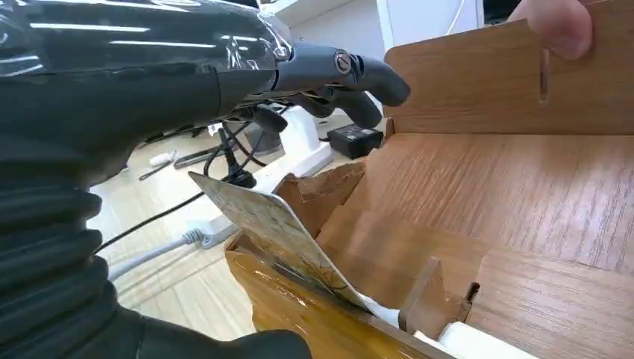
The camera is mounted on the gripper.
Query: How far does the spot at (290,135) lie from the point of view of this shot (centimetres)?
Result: 44.1
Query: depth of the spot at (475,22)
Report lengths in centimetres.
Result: 46.9
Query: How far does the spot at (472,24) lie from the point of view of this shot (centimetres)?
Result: 46.6
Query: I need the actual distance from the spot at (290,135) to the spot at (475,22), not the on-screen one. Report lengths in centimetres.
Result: 32.1
